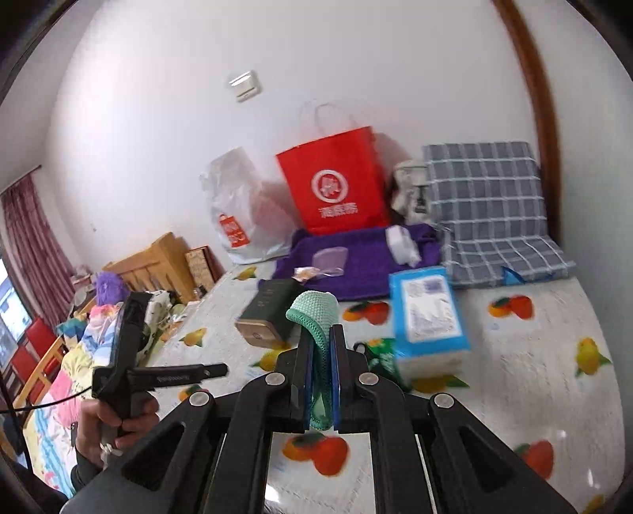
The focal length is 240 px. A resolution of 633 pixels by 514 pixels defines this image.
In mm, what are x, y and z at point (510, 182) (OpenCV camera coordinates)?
(392, -180, 370)

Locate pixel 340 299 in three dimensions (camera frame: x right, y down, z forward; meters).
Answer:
(0.034, 0.057, 0.453)

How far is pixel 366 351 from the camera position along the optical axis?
1.102 feet

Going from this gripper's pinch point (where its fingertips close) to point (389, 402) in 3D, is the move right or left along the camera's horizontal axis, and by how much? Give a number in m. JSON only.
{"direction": "right", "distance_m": 0.020}

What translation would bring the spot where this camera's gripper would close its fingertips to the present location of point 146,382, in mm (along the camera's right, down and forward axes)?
(-171, 74, 43)

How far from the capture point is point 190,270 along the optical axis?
3.472ft

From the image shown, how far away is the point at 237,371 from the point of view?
376mm

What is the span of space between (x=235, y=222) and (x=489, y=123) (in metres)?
0.728

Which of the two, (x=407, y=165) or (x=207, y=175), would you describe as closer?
(x=407, y=165)

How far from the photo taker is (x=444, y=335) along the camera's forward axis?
249 mm

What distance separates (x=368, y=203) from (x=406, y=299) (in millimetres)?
315

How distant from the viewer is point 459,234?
1.425 feet

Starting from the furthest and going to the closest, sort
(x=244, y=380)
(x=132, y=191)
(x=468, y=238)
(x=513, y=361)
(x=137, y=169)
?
(x=132, y=191) → (x=137, y=169) → (x=468, y=238) → (x=244, y=380) → (x=513, y=361)

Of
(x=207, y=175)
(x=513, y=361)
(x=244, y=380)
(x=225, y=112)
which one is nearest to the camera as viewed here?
(x=513, y=361)

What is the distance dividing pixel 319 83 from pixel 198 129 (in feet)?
1.541

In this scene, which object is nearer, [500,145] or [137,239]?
[500,145]

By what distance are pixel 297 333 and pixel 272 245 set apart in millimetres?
310

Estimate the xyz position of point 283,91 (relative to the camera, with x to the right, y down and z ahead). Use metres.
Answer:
(-0.107, -0.504, 0.552)

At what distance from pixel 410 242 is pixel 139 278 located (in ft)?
5.285

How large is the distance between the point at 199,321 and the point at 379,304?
1.415 feet

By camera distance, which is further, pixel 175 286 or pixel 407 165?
pixel 175 286

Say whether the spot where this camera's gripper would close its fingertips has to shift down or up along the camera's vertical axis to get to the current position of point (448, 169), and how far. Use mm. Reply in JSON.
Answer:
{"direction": "up", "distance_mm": 237}

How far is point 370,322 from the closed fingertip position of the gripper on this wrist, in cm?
27.3

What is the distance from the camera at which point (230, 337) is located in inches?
18.15

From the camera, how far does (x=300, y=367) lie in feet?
0.283

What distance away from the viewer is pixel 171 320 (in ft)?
3.359

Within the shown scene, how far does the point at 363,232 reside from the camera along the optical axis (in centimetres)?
58.4
